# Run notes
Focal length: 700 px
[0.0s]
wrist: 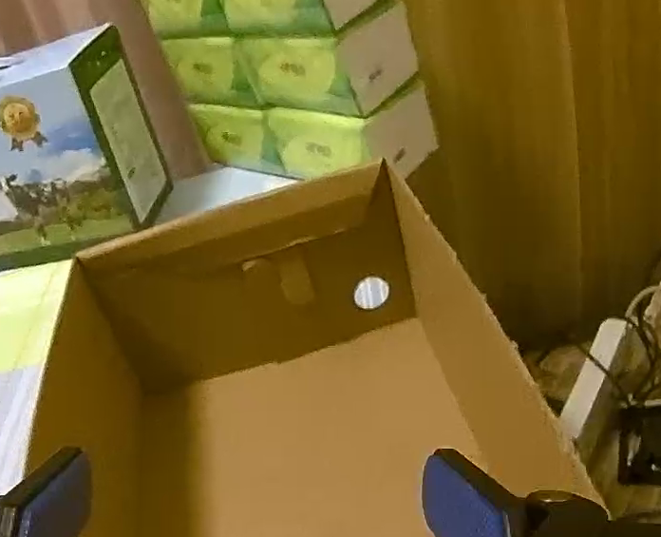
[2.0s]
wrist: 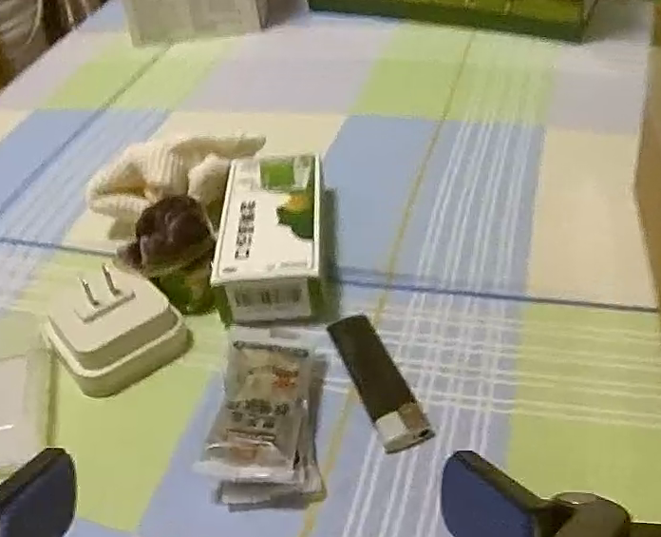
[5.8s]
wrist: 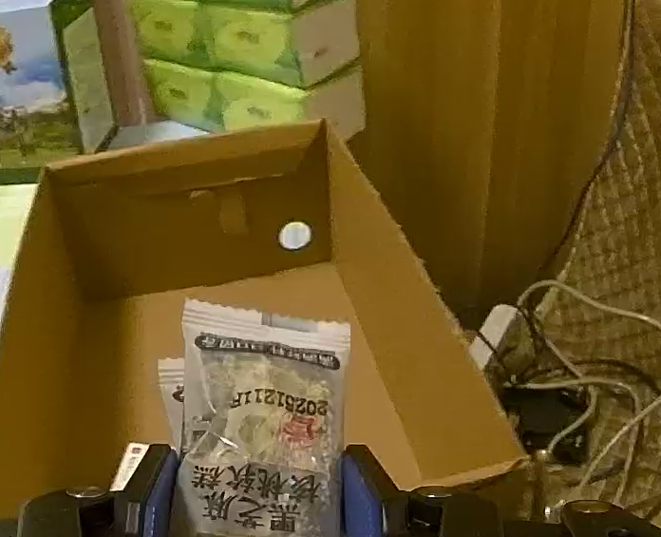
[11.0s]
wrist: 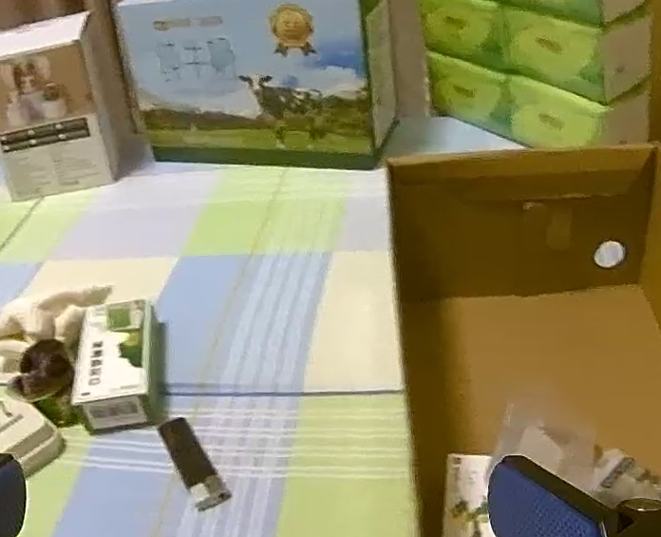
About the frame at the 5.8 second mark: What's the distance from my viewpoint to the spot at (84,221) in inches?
19.9 in.
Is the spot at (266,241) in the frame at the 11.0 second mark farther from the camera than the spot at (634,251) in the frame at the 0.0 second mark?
No.
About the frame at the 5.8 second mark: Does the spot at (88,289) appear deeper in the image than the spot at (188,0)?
No.
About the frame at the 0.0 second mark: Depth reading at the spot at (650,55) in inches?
31.8 in.
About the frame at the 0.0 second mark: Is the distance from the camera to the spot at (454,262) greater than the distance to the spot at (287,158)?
No.
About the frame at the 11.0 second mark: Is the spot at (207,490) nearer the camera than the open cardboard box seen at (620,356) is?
Yes.
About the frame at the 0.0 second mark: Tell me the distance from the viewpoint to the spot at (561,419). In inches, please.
29.4 in.
